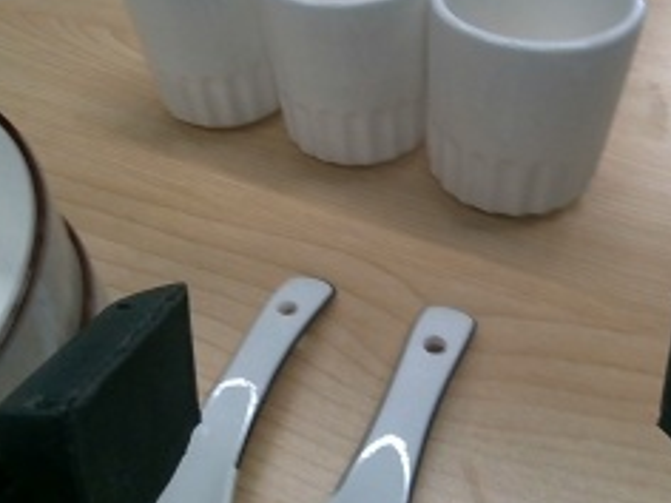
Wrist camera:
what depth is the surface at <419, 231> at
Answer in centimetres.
21.8cm
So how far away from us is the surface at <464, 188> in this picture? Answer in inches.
8.4in
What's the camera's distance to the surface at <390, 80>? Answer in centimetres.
21.2cm
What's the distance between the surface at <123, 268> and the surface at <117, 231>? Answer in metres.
0.019m
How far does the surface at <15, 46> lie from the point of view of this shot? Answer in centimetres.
33.2cm
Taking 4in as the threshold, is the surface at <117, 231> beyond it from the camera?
yes
